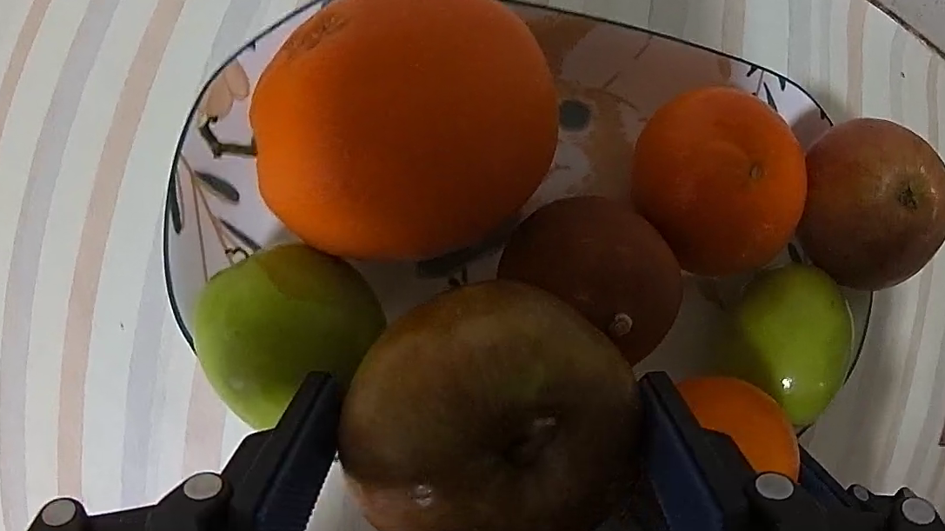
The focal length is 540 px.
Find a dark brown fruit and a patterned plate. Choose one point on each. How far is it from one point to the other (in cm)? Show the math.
Dark brown fruit: at (595, 275), depth ≈ 13.7 cm
Patterned plate: at (664, 58), depth ≈ 18.3 cm
Gap in the image plane ≈ 8.6 cm
Depth gap = 18.3 - 13.7 = 4.6 cm
Distance = √(gap in the image plane² + depth gap²) = √(8.6² + 4.6²) = 9.8 cm
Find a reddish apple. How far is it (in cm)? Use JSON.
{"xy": [877, 202], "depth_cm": 13.9}
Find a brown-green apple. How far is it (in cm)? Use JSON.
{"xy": [490, 423], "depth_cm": 8.9}
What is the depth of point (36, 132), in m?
0.167
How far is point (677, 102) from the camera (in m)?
0.160
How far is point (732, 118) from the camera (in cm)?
15.1
